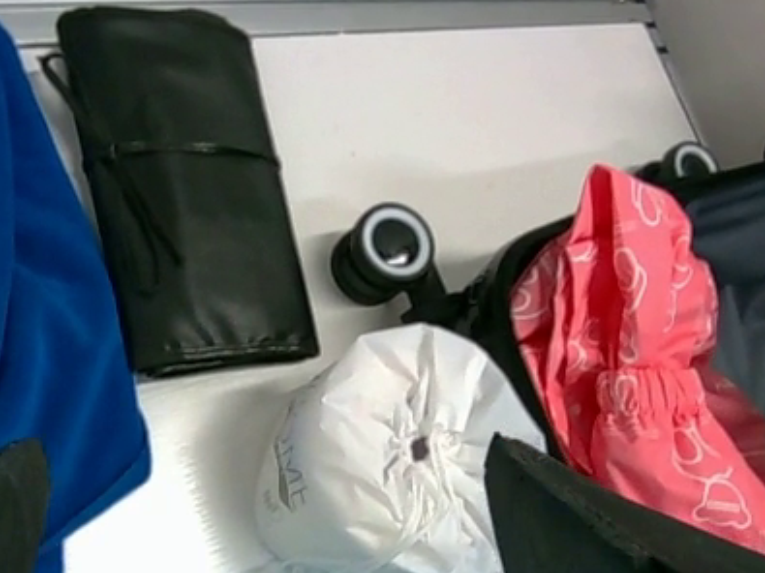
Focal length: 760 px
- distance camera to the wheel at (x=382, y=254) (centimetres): 47.3
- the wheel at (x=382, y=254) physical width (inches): 2.7
